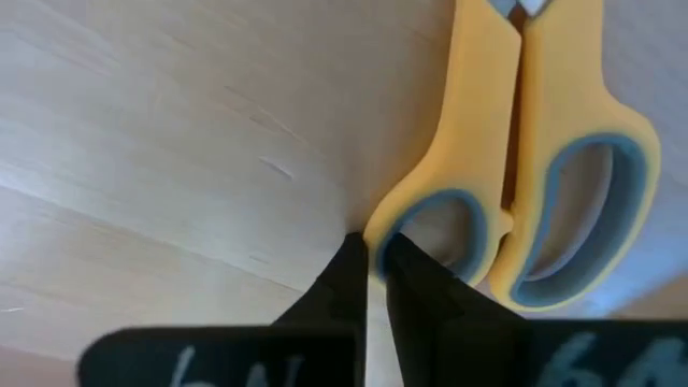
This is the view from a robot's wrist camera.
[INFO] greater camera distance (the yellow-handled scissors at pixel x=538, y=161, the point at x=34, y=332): the point at x=34, y=332
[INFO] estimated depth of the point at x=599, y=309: 126 millimetres
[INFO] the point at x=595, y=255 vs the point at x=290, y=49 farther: the point at x=595, y=255
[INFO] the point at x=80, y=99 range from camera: 80 millimetres
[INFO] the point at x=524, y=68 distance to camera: 78 millimetres
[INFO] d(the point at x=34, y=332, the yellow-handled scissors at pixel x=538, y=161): 188 millimetres
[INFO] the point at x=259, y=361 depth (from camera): 35 millimetres
